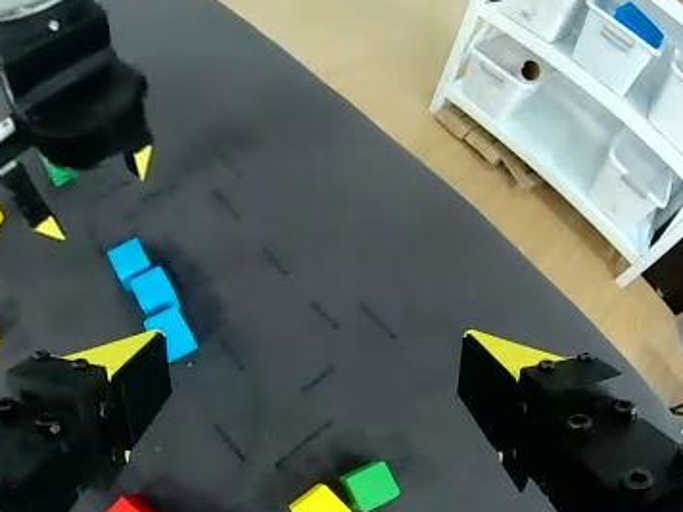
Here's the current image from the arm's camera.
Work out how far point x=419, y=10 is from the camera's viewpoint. ~2188 mm
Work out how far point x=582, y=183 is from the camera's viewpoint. ~1345 mm
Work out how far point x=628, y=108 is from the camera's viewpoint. ~996 mm
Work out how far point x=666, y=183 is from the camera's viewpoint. ~1125 mm
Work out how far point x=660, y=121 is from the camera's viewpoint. ~953 mm
